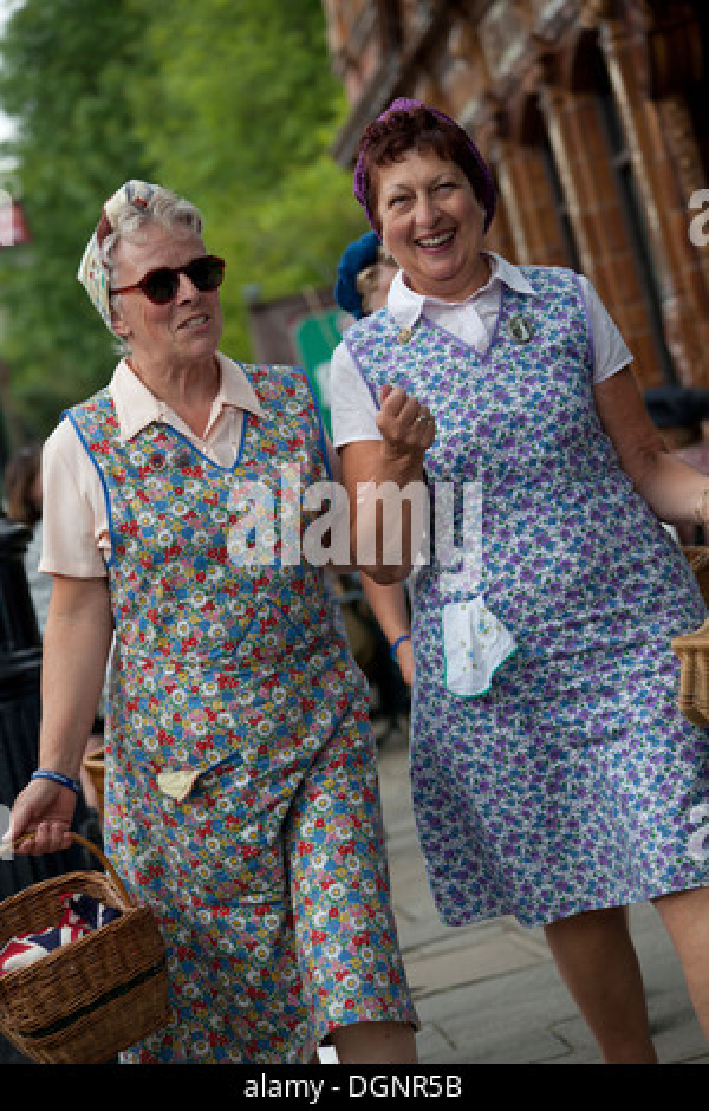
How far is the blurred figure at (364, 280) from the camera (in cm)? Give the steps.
Edges: (375, 233), (345, 313)
Actual size ≈ 23.9 cm
Apparent size = sqrt((375 - 345)^2 + (313 - 233)^2) = 85 px
Focal length ≈ 3580 px
Depth = focal length * actual size / apparent size = 3580 * 23.9 / 85 = 1006.6 cm
